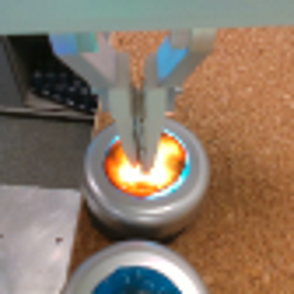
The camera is 20.0 cm above the table.
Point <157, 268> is 4.0 cm above the table.
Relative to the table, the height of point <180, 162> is 4.1 cm.
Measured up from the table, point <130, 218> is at 3.2 cm.
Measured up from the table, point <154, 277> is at 4.0 cm.
